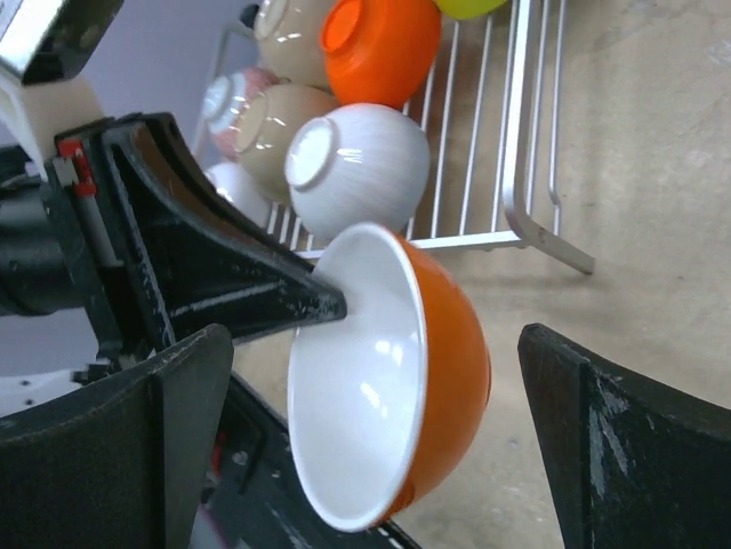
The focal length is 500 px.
Between the surface at column 603, row 281 and the surface at column 171, row 365, the lens is nearest to the surface at column 171, row 365.
The surface at column 664, row 472 has a depth from the camera of 73mm.
The distance of the surface at column 335, row 259 from the surface at column 603, row 281 is about 171mm.
From the viewpoint of this photo, the surface at column 713, row 128 is 270mm away.
From the lens, the surface at column 335, row 259 is about 226mm away.
